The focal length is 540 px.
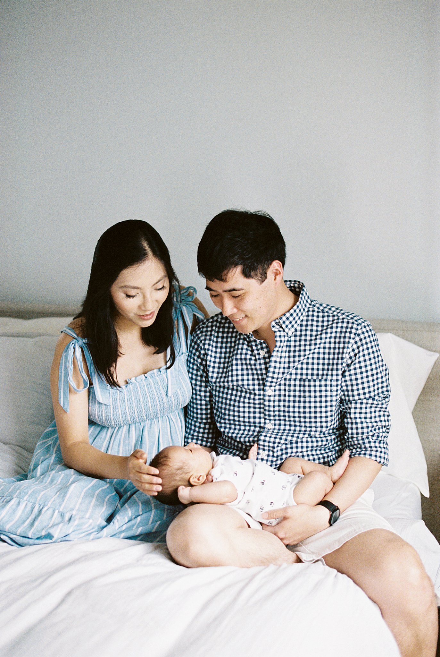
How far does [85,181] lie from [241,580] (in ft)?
5.99

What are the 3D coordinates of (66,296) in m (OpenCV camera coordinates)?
(-0.71, -0.15, 2.50)

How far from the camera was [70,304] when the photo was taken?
2490mm

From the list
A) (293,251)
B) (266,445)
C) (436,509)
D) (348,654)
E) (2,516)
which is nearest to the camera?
(348,654)

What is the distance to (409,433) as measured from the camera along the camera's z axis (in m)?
1.77

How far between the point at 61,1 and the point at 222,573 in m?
2.35

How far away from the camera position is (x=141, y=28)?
2.22 meters

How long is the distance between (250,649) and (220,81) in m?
1.97

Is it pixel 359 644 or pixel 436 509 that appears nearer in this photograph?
pixel 359 644

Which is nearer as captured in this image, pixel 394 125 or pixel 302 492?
pixel 302 492

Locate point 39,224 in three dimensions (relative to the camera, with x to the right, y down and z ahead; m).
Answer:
(-0.83, -0.47, 2.47)

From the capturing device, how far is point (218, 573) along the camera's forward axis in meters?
1.14

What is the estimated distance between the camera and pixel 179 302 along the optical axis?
175 cm

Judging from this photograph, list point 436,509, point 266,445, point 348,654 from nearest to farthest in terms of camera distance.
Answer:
point 348,654, point 266,445, point 436,509

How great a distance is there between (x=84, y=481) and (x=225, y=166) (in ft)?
4.46

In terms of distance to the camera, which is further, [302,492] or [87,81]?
[87,81]

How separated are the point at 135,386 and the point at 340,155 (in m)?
1.19

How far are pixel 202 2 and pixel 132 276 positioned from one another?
1.33 metres

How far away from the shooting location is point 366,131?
6.63 ft

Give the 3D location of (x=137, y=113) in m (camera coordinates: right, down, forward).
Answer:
(-0.35, -0.90, 2.27)

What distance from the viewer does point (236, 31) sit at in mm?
2107

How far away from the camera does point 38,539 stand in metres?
1.29

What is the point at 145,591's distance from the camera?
1.05m
